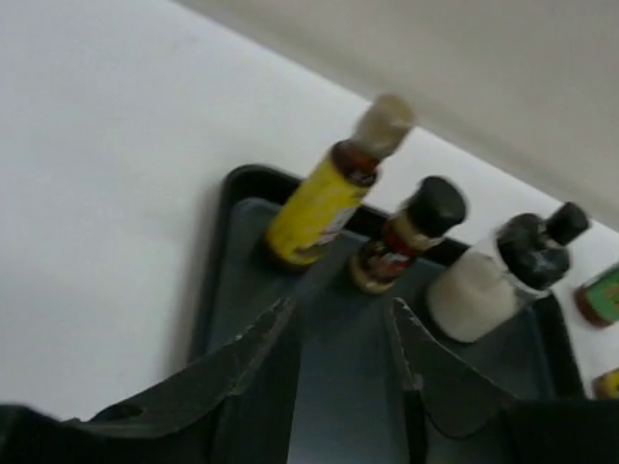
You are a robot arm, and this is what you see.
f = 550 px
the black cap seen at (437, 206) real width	3.9 centimetres
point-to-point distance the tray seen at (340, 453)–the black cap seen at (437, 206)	17.2 centimetres
